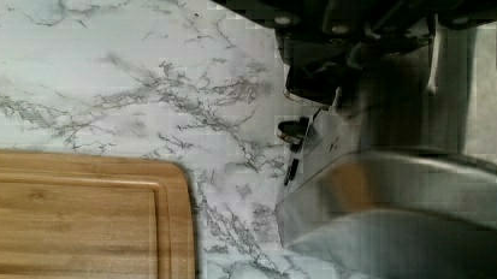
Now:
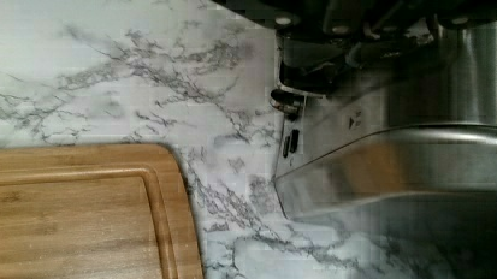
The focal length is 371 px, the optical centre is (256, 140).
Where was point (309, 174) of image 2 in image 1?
[299, 197]
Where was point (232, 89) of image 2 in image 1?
[248, 121]
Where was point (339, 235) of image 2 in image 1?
[339, 274]
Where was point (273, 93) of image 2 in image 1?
[281, 124]
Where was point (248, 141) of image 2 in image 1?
[257, 170]
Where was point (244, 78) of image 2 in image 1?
[261, 113]
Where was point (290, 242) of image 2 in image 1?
[287, 274]
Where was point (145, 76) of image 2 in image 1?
[170, 102]
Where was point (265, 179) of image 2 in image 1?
[269, 208]
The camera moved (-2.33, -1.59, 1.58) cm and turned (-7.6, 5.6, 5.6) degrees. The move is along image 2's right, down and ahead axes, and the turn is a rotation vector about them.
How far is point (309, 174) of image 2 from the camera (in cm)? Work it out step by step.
In image 1: (299, 197)
Lens distortion: small
Corrected for the turn = (299, 197) rotated by (7.6, -5.6, -5.6) degrees = (265, 145)
Shift in x = 265 - 309 = -44 px
Pixels from centre = 265 - 256 = 9 px
Depth = (focal length × move right - pixels from centre × move ahead) / shift = (371 × (-2.33) - 9 × 1.58) / (-44) = (-864.43 - 14.22) / (-44) = -878.65 / (-44) = 20.0 cm
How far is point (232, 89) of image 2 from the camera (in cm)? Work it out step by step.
In image 1: (248, 121)
Lens distortion: small
Corrected for the turn = (248, 121) rotated by (7.6, -5.6, -5.6) degrees = (207, 73)
Shift in x = 207 - 232 = -25 px
Pixels from centre = 207 - 256 = -49 px
Depth = (focal length × move right - pixels from centre × move ahead) / shift = (371 × (-2.33) - (-49) × 1.58) / (-25) = (-864.43 - (-77.42)) / (-25) = -787.01 / (-25) = 31.5 cm
